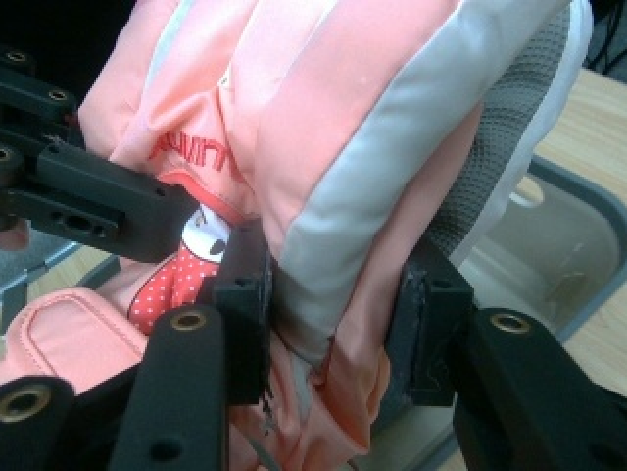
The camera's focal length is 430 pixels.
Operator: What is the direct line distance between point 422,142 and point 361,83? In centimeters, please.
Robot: It comes to 1.3 cm.
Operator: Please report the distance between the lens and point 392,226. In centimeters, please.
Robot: Estimated at 8.2 cm.
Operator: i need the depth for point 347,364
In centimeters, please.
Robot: Point 347,364 sits about 8.5 cm away.
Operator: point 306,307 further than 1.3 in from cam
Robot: yes
